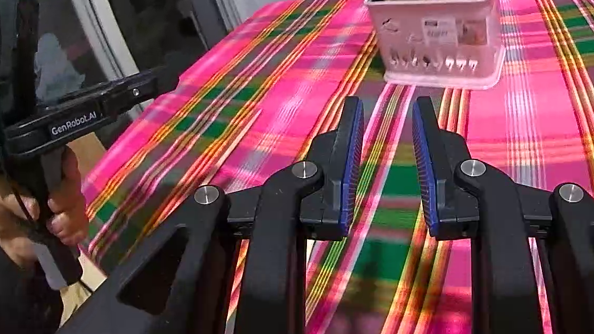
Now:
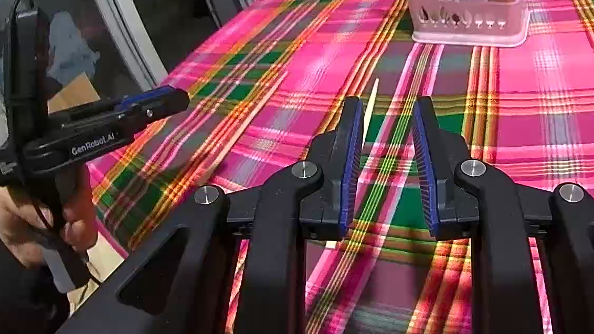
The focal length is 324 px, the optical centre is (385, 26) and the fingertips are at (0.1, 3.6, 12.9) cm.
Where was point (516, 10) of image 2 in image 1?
[488, 52]
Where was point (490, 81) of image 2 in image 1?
[459, 126]
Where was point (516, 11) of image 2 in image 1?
[487, 53]
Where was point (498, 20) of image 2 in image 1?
[470, 62]
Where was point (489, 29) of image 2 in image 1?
[461, 71]
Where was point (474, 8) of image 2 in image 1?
[445, 50]
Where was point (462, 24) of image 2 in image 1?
[433, 66]
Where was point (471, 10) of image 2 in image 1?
[442, 52]
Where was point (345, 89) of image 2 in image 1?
[315, 131]
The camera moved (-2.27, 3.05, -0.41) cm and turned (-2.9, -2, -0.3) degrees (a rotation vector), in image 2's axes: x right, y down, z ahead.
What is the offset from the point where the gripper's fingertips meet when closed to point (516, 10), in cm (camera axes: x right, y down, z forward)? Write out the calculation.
In image 1: (488, 52)
Lens distortion: too large to triangulate
Estimated depth ≈ 34.0 cm
Right of the camera ≈ 14.7 cm
Down from the camera ≈ -1.7 cm
Offset = (right, down, depth) - fingertips = (14.7, -1.7, 34.0) - (0.1, 3.6, 12.9) = (14.6, -5.3, 21.1) cm
Between the fingers? no
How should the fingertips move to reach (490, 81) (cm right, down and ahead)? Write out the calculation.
In image 1: (459, 126)
Lens distortion: too large to triangulate
Estimated depth ≈ 31.1 cm
Right of the camera ≈ 10.6 cm
Down from the camera ≈ 5.5 cm
Offset = (right, down, depth) - fingertips = (10.6, 5.5, 31.1) - (0.1, 3.6, 12.9) = (10.5, 1.9, 18.2) cm
Between the fingers? no
